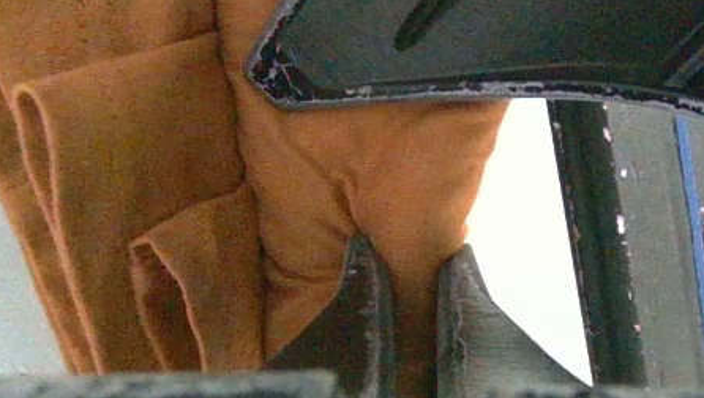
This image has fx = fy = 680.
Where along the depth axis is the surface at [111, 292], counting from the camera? Approximately 0.121 m.
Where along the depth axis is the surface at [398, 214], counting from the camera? Approximately 0.125 m.
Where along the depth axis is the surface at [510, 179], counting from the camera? Approximately 0.221 m.
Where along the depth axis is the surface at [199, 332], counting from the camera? Approximately 0.123 m.
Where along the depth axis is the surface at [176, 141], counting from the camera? Approximately 0.127 m.
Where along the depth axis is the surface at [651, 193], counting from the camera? Approximately 0.275 m.
